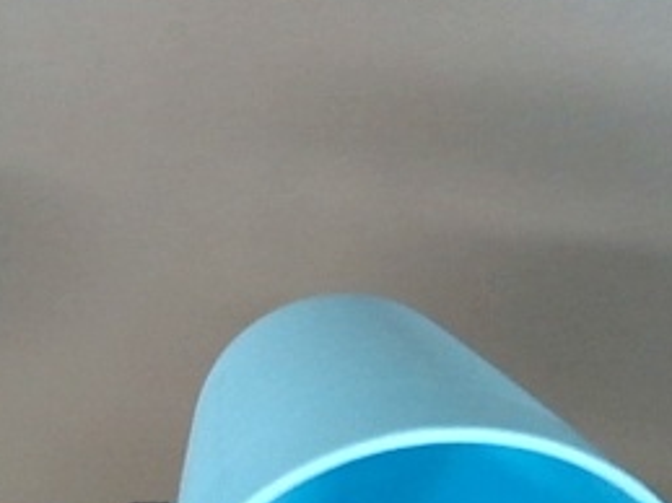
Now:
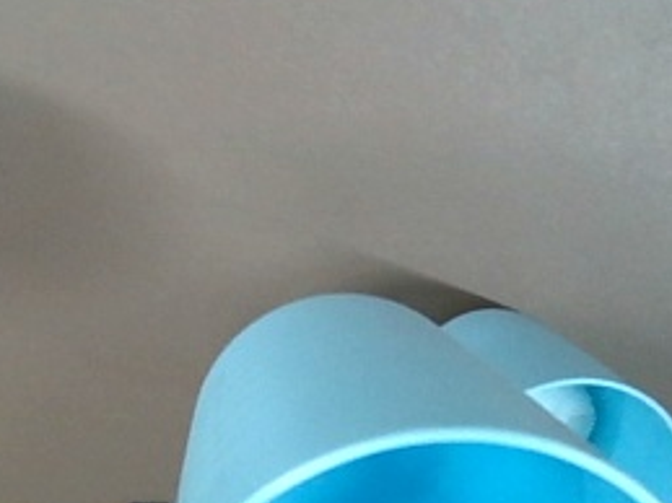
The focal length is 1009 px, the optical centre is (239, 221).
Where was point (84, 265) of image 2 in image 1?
out of view
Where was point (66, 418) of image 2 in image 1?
out of view
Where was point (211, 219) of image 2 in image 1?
out of view
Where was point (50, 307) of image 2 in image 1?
out of view
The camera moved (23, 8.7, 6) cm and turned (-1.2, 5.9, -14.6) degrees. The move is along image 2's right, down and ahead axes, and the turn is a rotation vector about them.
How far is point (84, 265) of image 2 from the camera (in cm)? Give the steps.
Same point in image 1: out of view, so can't triangulate
Depth ≈ 35.2 cm
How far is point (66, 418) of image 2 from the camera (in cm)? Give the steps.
Same point in image 1: out of view, so can't triangulate
Depth ≈ 36.8 cm
